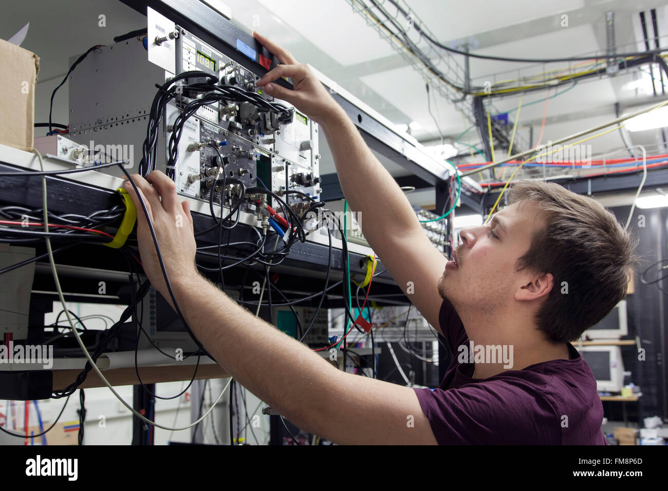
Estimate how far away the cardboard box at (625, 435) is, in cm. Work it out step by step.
Edge pixels: (613, 436), (637, 436)
Physical size ≈ 19.6 cm
Size in the image = 637 - 613 = 24 px
Focal length ≈ 470 px
Distance = focal length · physical size / size in the image = 470 · 19.6 / 24 = 383.8 cm
